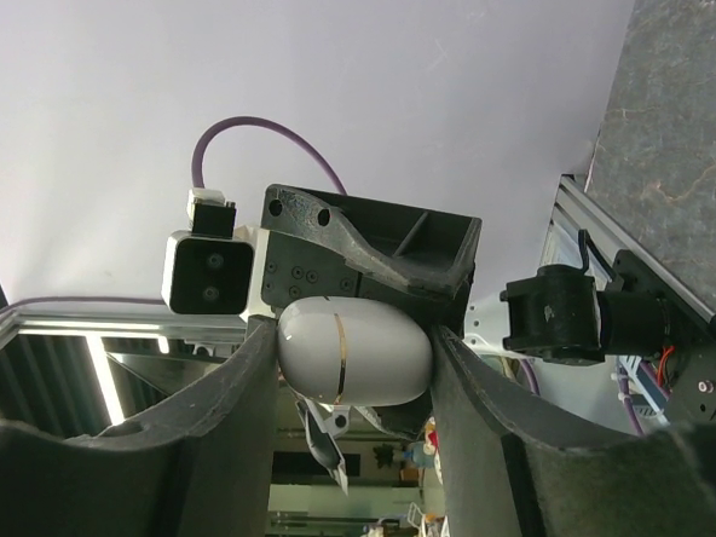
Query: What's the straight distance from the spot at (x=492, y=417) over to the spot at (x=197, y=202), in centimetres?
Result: 20.6 cm.
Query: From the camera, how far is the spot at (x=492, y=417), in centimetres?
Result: 7.7 cm.
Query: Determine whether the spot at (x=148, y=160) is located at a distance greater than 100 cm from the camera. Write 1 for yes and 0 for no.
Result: 0
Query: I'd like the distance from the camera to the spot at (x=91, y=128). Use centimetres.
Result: 67.2 cm.
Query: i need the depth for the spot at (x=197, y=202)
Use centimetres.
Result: 24.5 cm.
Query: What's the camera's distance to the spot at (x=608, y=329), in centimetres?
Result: 42.5 cm.
